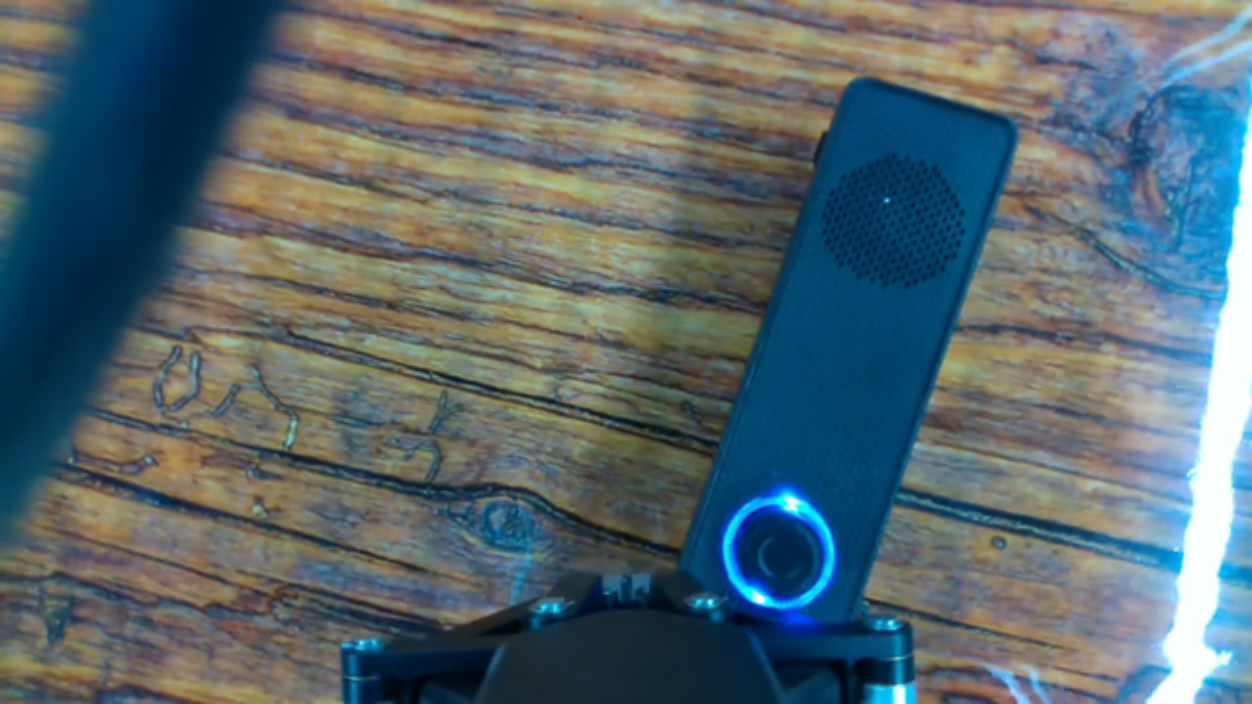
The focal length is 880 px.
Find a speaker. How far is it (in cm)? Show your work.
Position in the image: (914, 153)
Opposite edges: (762, 326), (933, 383)
Span in the image = √((933 - 762)² + (383 - 326)²) = 180 px
Real span ≈ 5.8 cm
Depth = focal length × real span / span in the image = 880 × 5.8 / 180 = 28.4 cm
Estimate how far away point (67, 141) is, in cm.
35.0
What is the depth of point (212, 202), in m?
0.350
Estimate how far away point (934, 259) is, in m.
0.288
